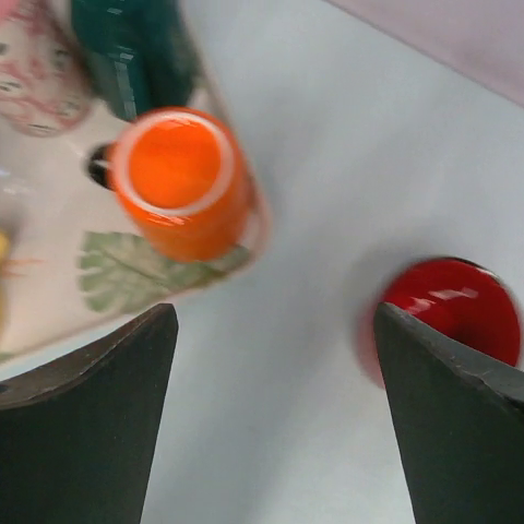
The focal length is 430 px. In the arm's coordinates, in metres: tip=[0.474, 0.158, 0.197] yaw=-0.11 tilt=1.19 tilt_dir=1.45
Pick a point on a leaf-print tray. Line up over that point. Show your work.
Leaf-print tray: pixel (80, 273)
Where the gripper would land: (274, 359)
Offset right in the image ≈ -0.150 m
Offset up in the image ≈ 0.064 m
Image right, in the arm's axes = (cos(yaw), sin(yaw)) = (cos(-0.11), sin(-0.11)) = (0.994, -0.110)
Image up, in the arm's axes = (-sin(yaw), cos(yaw)) = (0.110, 0.994)
Move = offset right × image right + offset up × image up = -0.150 × (0.994, -0.110) + 0.064 × (0.110, 0.994) = (-0.142, 0.080) m
Target = tip + move = (0.474, 0.158) + (-0.142, 0.080) = (0.332, 0.238) m
Distance to move = √((-0.142)² + 0.080²) = 0.163 m
Lined up before the move (within 0.02 m)? 0.163 ≥ 0.02, so no
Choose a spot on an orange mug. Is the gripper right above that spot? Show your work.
Orange mug: pixel (177, 177)
Where the gripper would land: (274, 359)
Offset right in the image ≈ -0.058 m
Offset up in the image ≈ 0.099 m
Image right, in the arm's axes = (cos(yaw), sin(yaw)) = (cos(-0.11), sin(-0.11)) = (0.994, -0.110)
Image up, in the arm's axes = (-sin(yaw), cos(yaw)) = (0.110, 0.994)
Move = offset right × image right + offset up × image up = -0.058 × (0.994, -0.110) + 0.099 × (0.110, 0.994) = (-0.047, 0.105) m
Target = tip + move = (0.474, 0.158) + (-0.047, 0.105) = (0.427, 0.263) m
Distance to move = √((-0.047)² + 0.105²) = 0.115 m
Lined up (within 0.02 m)? 0.115 ≥ 0.02, so no
